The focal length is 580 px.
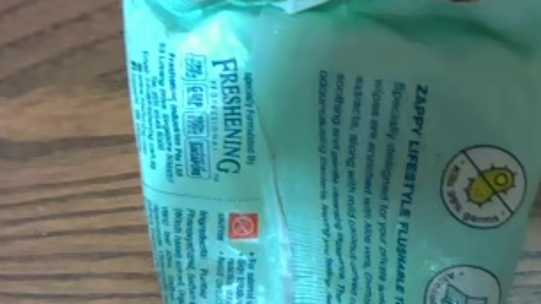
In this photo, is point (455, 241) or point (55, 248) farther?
point (55, 248)

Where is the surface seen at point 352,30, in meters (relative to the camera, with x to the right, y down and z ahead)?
(0.013, -0.018, 0.088)

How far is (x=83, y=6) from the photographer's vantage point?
0.14 meters

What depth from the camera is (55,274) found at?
0.16 meters

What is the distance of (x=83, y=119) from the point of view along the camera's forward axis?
147 mm

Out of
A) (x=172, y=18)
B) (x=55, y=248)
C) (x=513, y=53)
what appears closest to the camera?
(x=513, y=53)

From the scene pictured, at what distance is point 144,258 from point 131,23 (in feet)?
0.22

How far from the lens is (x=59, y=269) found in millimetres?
163

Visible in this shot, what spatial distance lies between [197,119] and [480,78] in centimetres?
4.8

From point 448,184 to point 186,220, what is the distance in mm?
49

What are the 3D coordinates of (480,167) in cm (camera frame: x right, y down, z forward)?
(3.1, 0.2, 8.2)

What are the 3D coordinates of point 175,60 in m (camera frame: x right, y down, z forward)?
(-0.015, -0.015, 0.101)

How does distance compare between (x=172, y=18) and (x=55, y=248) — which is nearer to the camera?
(x=172, y=18)

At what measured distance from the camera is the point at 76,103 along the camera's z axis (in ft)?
0.48

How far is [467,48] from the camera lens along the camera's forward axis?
82mm

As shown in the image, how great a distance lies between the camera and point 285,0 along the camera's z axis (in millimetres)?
93

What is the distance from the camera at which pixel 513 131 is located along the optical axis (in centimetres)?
8.0

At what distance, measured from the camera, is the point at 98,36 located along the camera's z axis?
13.9 centimetres

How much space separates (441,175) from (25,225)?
0.12 meters

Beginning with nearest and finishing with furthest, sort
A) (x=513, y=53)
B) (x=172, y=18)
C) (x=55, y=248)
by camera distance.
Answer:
1. (x=513, y=53)
2. (x=172, y=18)
3. (x=55, y=248)

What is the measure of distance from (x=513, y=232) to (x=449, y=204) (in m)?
0.01

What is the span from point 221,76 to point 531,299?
0.252ft

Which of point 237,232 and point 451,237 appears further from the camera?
point 237,232
